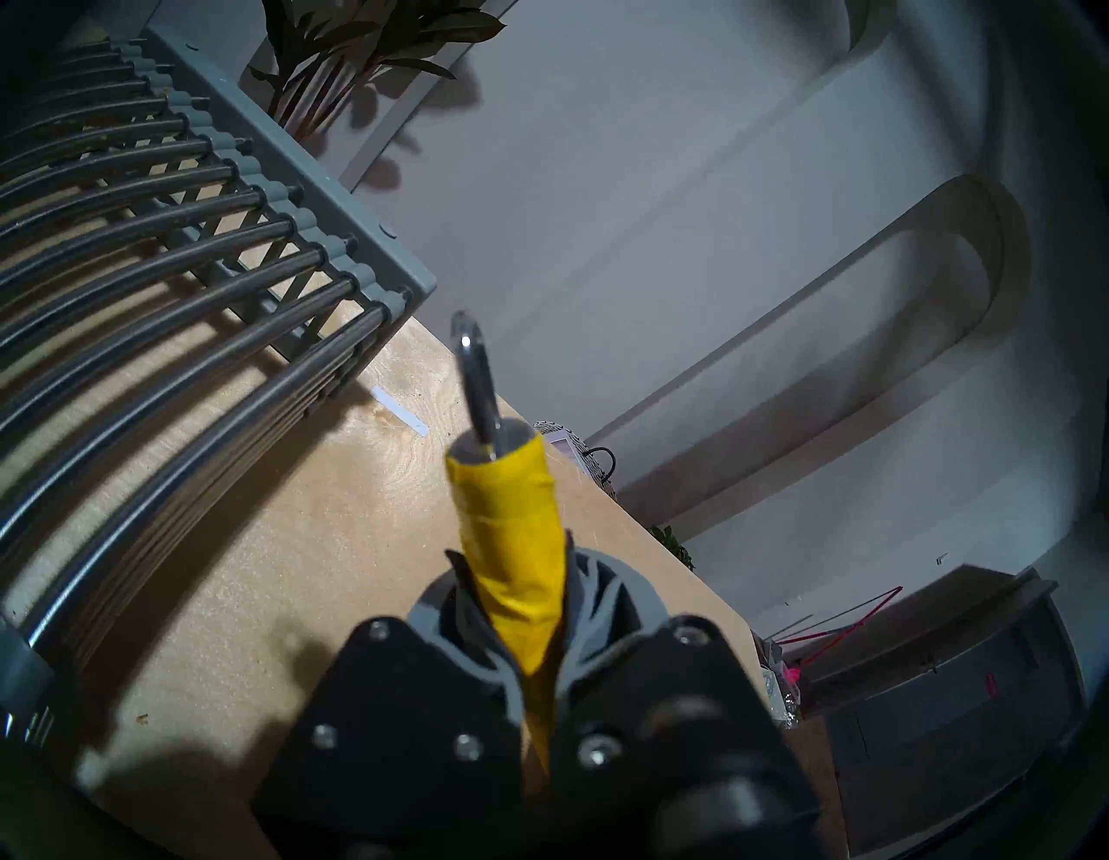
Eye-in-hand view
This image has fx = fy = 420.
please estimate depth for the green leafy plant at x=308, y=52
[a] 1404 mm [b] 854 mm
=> b
